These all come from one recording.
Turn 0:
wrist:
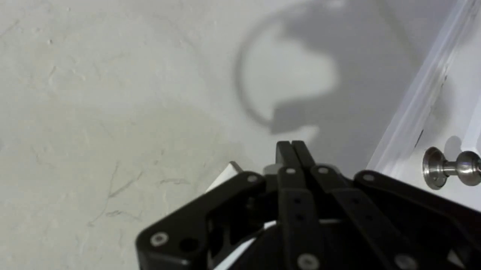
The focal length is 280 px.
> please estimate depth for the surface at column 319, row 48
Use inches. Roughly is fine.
13
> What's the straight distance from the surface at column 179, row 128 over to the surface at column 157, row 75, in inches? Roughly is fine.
2
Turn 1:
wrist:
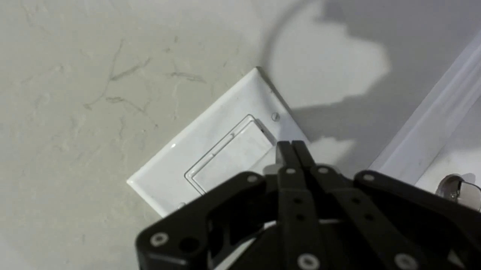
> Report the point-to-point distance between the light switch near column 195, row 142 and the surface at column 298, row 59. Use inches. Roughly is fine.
4
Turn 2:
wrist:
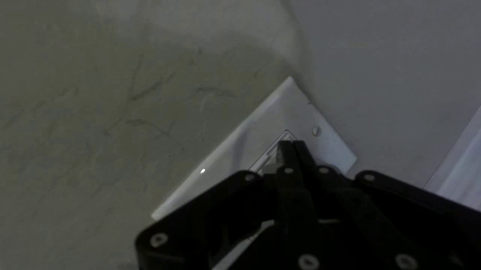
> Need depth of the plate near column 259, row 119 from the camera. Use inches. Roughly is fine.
7
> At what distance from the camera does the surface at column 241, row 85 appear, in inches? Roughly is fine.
7
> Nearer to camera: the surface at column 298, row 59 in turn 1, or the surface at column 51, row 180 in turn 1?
surface at column 51, row 180 in turn 1
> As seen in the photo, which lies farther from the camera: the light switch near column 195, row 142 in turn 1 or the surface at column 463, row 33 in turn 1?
surface at column 463, row 33 in turn 1
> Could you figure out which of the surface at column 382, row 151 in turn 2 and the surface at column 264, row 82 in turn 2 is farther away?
surface at column 382, row 151 in turn 2
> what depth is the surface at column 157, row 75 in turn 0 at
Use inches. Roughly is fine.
9
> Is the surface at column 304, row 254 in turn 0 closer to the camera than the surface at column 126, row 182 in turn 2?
Yes.
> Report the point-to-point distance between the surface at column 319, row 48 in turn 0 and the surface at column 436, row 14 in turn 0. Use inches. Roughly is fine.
13
